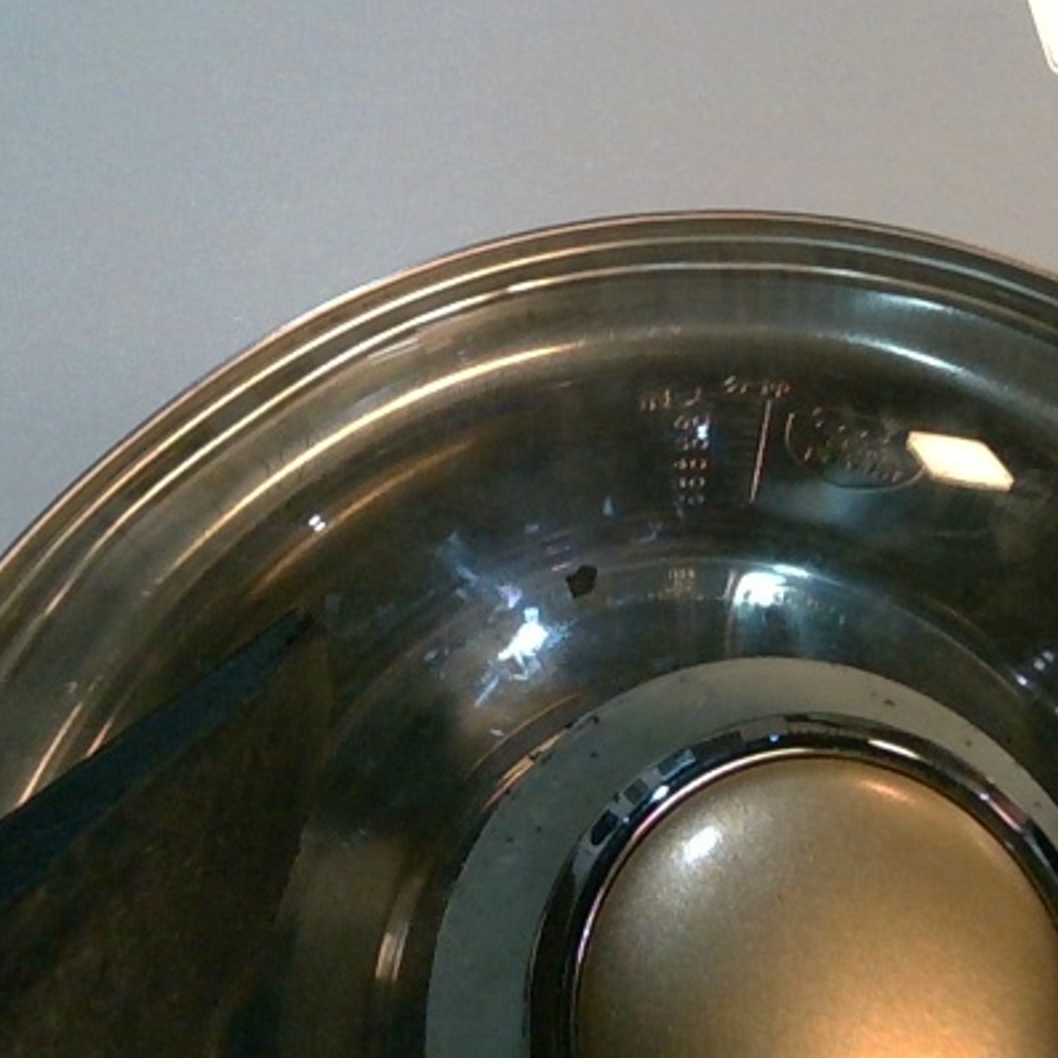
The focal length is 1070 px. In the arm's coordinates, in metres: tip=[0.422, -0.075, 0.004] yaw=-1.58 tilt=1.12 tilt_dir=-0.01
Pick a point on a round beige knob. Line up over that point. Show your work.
Round beige knob: pixel (832, 939)
Going straight down, the gripper lands at: (669, 958)
Gap right in the picture ≈ 0.003 m
Gap up in the picture ≈ -0.026 m
Picture right, in the arm's axes = (cos(yaw), sin(yaw)) = (cos(-1.58), sin(-1.58)) = (-0.009, -1.000)
Picture up, in the arm's axes = (-sin(yaw), cos(yaw)) = (1.000, -0.009)
Move = gap right × picture right + gap up × picture up = 0.003 × (-0.009, -1.000) + (-0.026) × (1.000, -0.009) = (-0.026, -0.003) m
Goal = tip + move = (0.422, -0.075) + (-0.026, -0.003) = (0.396, -0.078) m
Length of the move = √((-0.026)² + (-0.003)²) = 0.026 m
Lined up already (within 0.02 m)? 0.026 ≥ 0.02, so no
